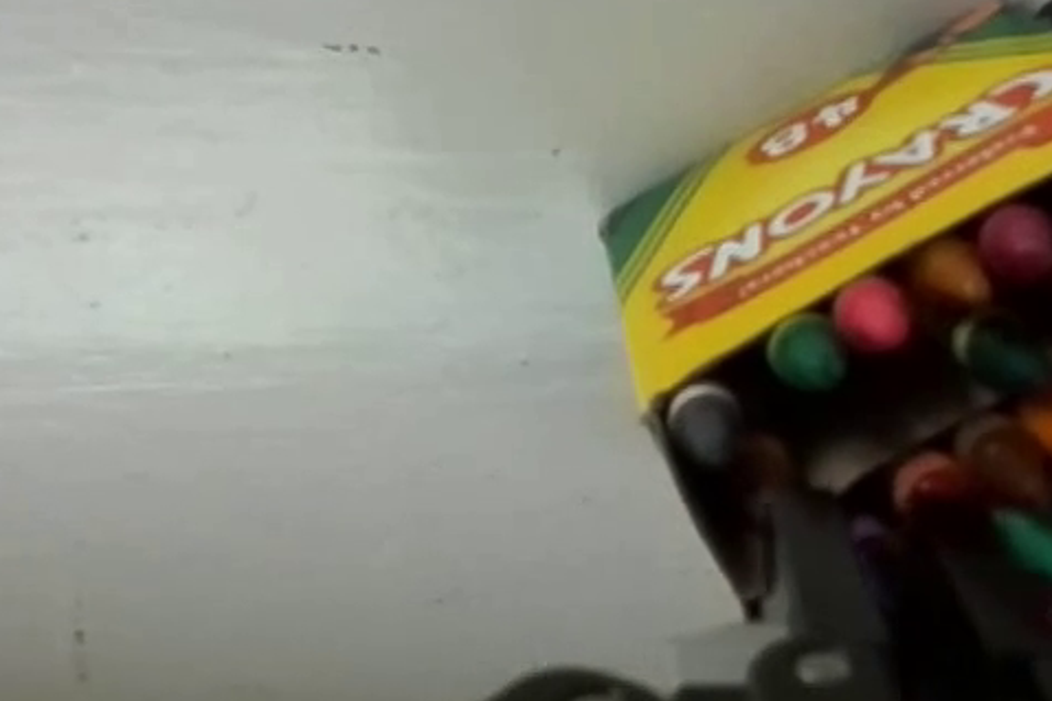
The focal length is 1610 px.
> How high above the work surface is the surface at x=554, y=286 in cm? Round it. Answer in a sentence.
Measured up from the work surface, the surface at x=554, y=286 is at 0 centimeters.
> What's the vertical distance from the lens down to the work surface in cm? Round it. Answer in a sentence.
The lens's height over the work surface is 26 centimeters.
